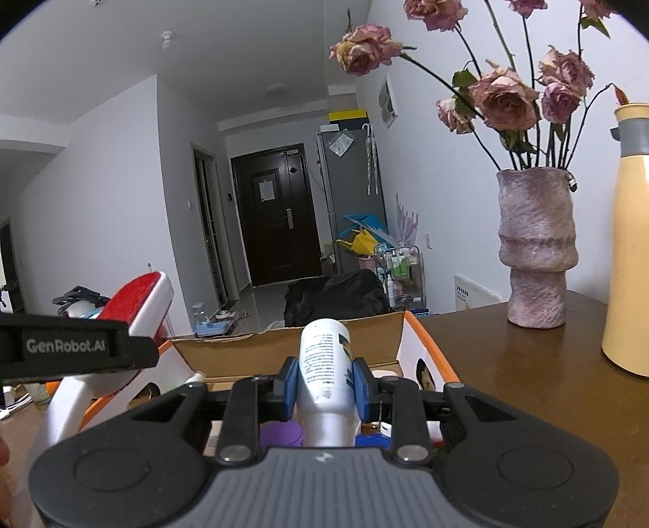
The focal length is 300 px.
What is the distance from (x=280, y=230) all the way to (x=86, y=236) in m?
2.899

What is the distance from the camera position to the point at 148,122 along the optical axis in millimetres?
2153

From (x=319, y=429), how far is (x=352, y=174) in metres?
2.955

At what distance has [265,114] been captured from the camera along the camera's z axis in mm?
3939

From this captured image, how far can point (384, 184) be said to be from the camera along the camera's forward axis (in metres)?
2.659

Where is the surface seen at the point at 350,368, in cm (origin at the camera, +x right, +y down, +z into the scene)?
(1.1, 3.5, 13.6)

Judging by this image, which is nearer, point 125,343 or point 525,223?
point 125,343

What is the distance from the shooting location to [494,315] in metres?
0.471

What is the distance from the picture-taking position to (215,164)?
3765mm

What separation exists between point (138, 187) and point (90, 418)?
9.233 feet

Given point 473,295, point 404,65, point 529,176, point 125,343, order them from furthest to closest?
point 404,65 > point 473,295 > point 529,176 > point 125,343

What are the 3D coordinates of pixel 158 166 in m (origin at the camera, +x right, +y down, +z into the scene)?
(-1.528, -1.152, 2.276)

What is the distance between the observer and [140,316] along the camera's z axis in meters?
0.170

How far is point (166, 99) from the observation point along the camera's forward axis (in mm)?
2313

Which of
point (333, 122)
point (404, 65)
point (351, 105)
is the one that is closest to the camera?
point (404, 65)

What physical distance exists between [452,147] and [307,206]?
11.778 ft

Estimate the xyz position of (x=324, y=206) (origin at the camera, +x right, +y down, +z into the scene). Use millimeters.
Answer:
(-19, -1338, 4558)

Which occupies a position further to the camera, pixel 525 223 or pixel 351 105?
pixel 351 105

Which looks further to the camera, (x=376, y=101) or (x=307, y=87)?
(x=307, y=87)

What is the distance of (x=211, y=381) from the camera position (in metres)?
0.394

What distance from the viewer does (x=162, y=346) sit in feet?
1.197

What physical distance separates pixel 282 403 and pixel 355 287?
140.4 centimetres

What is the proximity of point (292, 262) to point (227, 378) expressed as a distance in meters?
4.404
